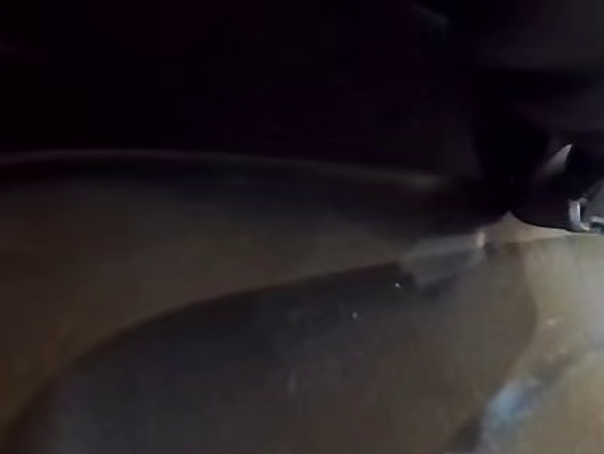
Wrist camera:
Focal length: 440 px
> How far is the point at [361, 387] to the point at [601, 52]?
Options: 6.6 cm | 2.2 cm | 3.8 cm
6.6 cm
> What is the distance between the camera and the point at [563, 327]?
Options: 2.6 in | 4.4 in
4.4 in
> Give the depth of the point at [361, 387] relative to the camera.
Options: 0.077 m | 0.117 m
0.077 m
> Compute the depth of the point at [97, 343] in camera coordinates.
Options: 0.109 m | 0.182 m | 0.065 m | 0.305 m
0.065 m
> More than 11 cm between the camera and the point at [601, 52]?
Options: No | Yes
No
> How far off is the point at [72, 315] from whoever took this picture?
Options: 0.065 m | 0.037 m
0.065 m
